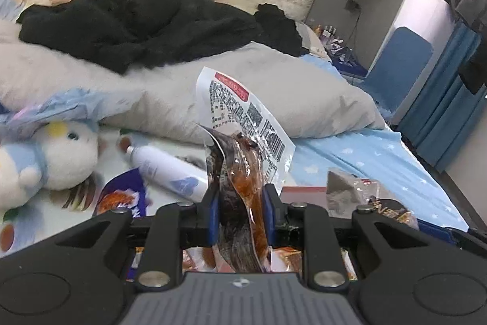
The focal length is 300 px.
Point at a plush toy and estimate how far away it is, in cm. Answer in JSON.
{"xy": [47, 146], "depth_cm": 40.2}
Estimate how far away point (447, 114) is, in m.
2.007
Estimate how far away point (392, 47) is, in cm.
180.4
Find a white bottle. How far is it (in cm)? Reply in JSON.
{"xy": [160, 166], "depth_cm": 52.4}
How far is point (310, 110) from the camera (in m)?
0.784
